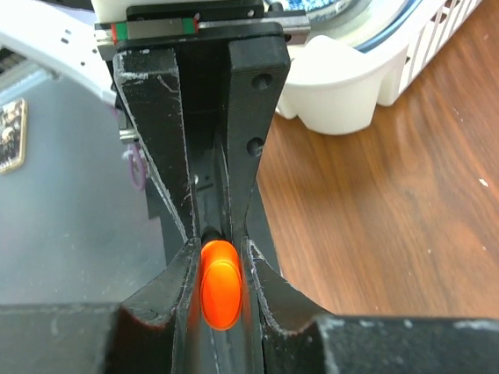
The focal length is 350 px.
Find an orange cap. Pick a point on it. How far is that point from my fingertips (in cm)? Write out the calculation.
Where the fingertips would meet: pixel (221, 246), depth ~ 14.9 cm
Orange cap: pixel (220, 286), depth ~ 12.0 cm
Ahead = object depth - fingertip depth = 12.0 - 14.9 = -2.9 cm
Right of the fingertips ~ 0.0 cm
Down from the fingertips ~ 1.1 cm
Total distance = sqrt(ahead**2 + right**2 + down**2) = sqrt((-2.9)**2 + 0.0**2 + 1.1**2) = 3.1 cm
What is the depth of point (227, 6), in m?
0.12
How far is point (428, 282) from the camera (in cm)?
34.2
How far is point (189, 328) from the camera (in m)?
0.07
